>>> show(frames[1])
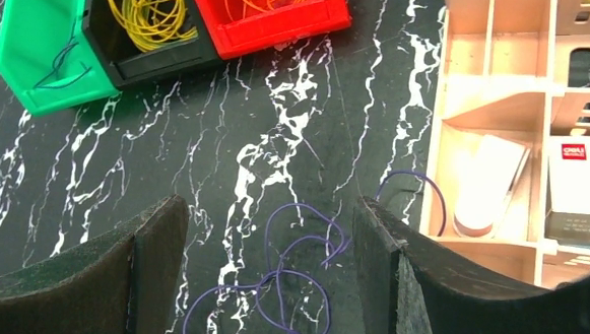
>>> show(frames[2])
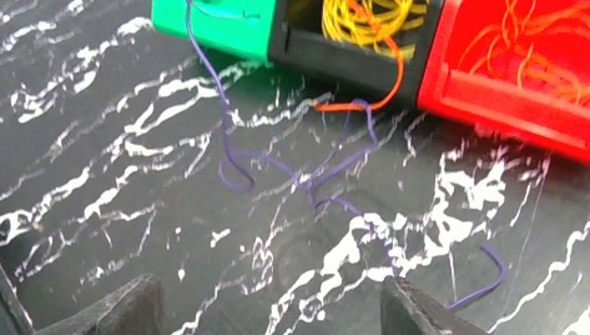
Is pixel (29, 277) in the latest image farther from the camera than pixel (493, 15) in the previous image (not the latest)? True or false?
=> true
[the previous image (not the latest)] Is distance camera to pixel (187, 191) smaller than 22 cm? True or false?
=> false
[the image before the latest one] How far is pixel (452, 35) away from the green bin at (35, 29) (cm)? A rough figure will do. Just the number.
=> 44
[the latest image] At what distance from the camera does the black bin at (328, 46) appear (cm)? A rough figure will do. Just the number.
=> 39
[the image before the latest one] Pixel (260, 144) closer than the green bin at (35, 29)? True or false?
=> true
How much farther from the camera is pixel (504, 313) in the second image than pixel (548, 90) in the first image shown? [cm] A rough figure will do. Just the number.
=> 7
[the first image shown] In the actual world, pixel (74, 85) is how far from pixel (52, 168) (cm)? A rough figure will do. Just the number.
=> 10
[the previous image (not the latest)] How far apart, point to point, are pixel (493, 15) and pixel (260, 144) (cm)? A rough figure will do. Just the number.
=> 21
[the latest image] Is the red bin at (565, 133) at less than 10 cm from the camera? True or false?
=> false
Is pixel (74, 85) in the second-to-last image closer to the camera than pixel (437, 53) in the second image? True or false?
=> false
